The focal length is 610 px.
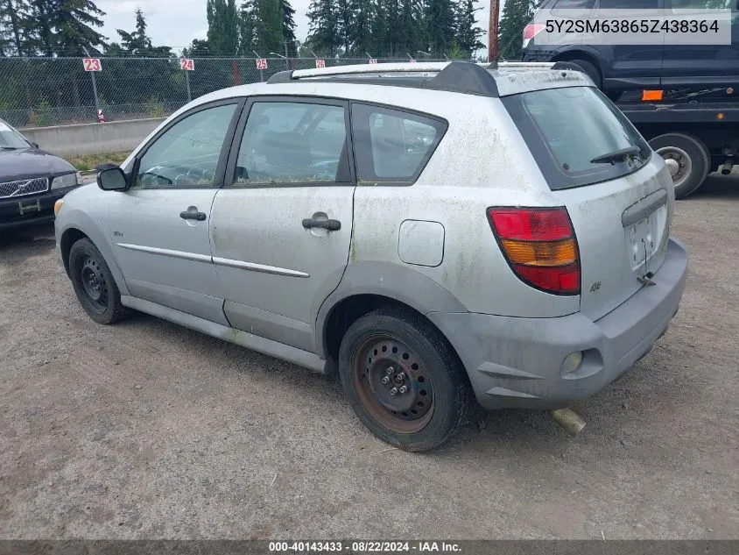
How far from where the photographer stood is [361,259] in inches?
115

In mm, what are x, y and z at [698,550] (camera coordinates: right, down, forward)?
(1290, 1069, 2403)

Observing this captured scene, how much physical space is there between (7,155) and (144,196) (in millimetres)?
4595

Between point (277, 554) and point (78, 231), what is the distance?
3387 millimetres

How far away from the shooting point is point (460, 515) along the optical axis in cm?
265

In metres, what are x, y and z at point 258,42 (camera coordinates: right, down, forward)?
(-10.08, -21.35, 55.71)

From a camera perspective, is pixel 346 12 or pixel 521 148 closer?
pixel 521 148

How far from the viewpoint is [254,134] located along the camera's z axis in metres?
3.57

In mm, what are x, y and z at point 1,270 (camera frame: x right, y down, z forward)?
(-3897, -74, 6478)

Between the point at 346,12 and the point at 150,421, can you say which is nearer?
the point at 150,421

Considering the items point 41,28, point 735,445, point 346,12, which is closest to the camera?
point 735,445

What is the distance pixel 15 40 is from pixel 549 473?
139 ft

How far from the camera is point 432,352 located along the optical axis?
2.78 metres

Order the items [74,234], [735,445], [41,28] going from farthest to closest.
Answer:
[41,28]
[74,234]
[735,445]

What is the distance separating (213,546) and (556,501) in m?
1.49

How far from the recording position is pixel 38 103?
1538 centimetres

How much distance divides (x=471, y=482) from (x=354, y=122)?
6.04 feet

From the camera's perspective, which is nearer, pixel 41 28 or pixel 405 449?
pixel 405 449

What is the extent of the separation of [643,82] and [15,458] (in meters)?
8.12

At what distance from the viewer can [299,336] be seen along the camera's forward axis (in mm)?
3402

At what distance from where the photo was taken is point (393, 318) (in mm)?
2899

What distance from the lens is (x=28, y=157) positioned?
7.62 meters

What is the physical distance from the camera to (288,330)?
11.3 feet
